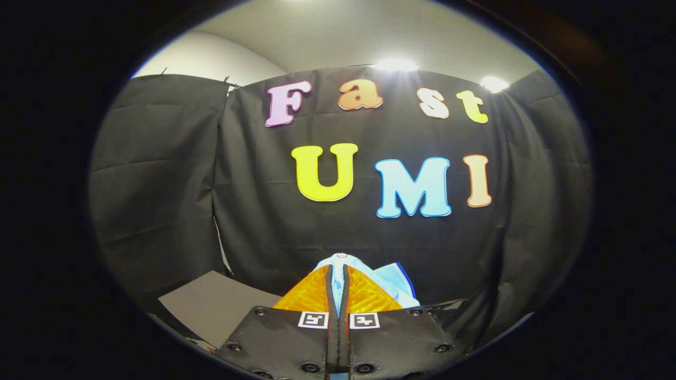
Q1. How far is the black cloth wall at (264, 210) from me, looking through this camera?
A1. Depth: 82.3 cm.

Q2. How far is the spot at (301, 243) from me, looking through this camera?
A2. Depth: 82.2 cm.

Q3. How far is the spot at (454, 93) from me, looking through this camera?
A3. Depth: 60.9 cm.

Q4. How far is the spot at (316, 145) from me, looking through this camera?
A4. Depth: 80.0 cm.

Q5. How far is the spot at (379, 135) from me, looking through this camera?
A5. Depth: 74.3 cm.

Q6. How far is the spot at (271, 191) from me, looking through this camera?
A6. Depth: 81.0 cm.

